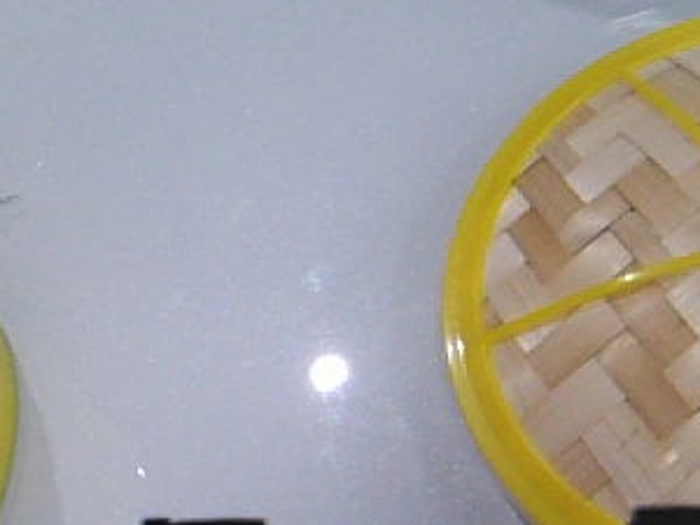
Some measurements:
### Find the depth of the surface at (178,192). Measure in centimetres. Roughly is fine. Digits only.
46

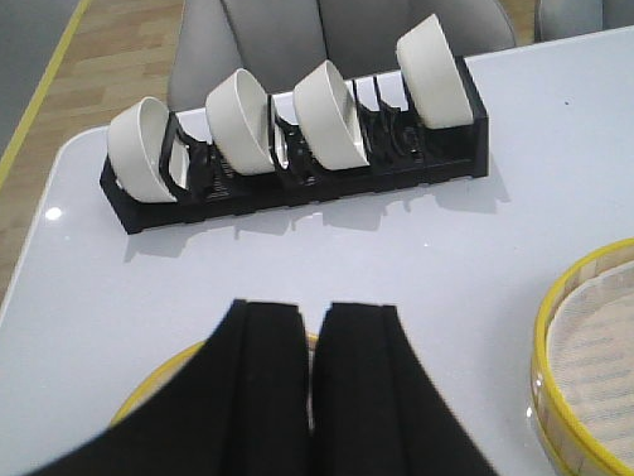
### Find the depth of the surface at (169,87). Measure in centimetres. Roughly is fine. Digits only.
86

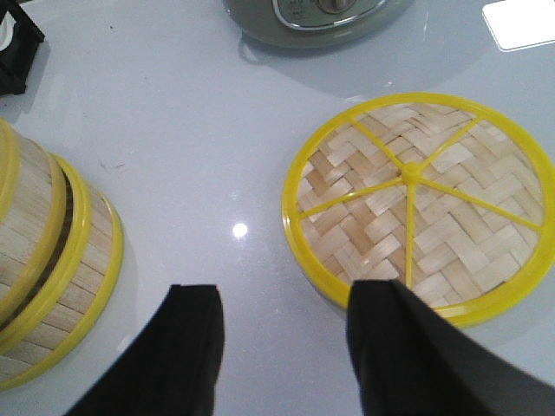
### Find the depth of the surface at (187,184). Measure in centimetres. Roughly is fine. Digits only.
44

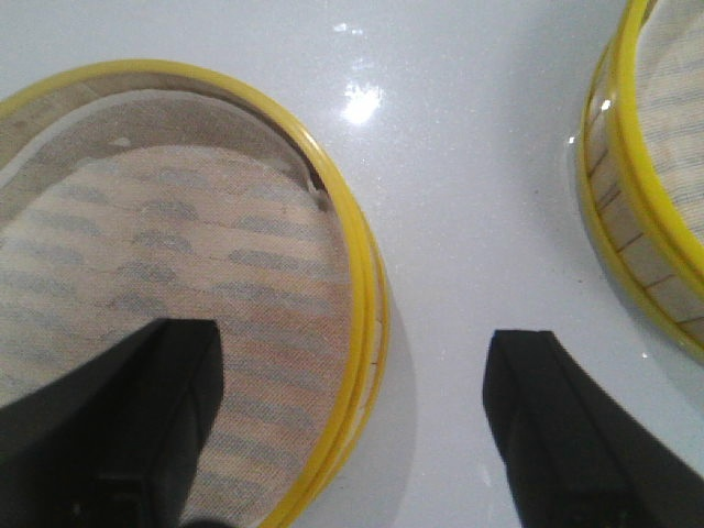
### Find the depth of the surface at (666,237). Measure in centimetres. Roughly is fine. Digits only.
19

